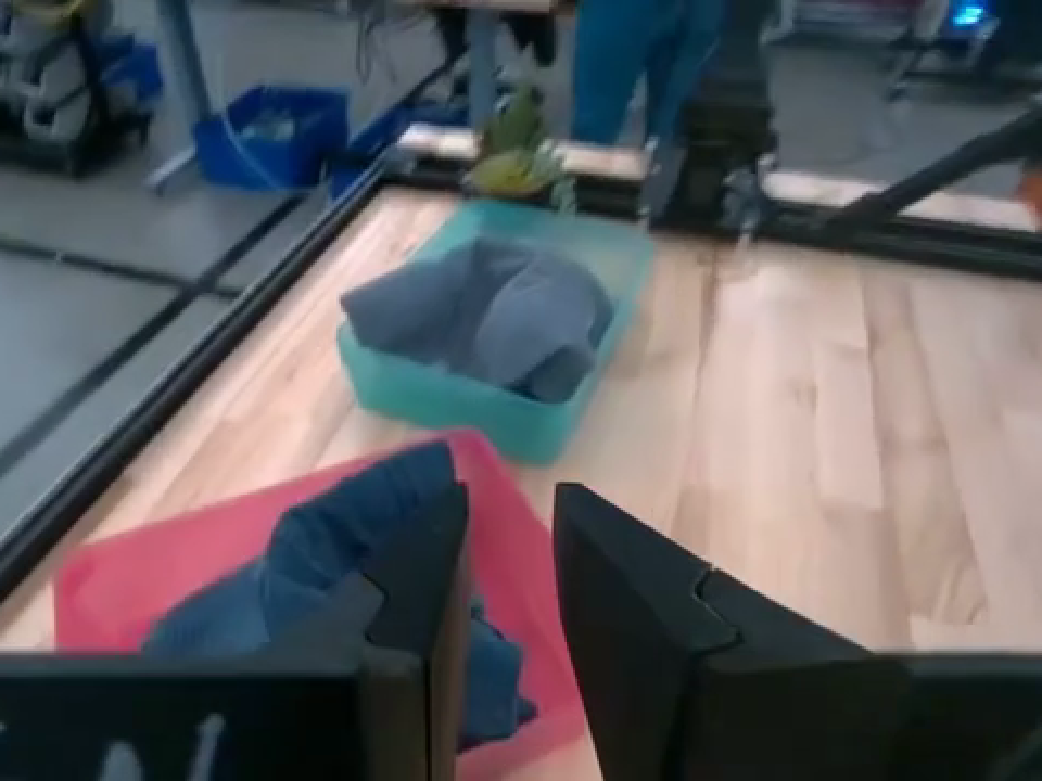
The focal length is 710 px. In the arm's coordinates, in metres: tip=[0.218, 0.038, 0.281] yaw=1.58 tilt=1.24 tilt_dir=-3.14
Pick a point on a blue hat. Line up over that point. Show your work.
Blue hat: at (305, 575)
Going straight down, the gripper lands: below the image
Offset right in the image ≈ -0.078 m
Offset up in the image ≈ 0.134 m
Image right, in the arm's axes = (cos(yaw), sin(yaw)) = (cos(1.58), sin(1.58)) = (-0.009, 1.000)
Image up, in the arm's axes = (-sin(yaw), cos(yaw)) = (-1.000, -0.009)
Move = offset right × image right + offset up × image up = -0.078 × (-0.009, 1.000) + 0.134 × (-1.000, -0.009) = (-0.133, -0.079) m
New position = tip + move = (0.218, 0.038) + (-0.133, -0.079) = (0.085, -0.041) m
Distance to move = √((-0.133)² + (-0.079)²) = 0.155 m
Lined up to begin with (within 0.02 m)? 0.155 ≥ 0.02, so no
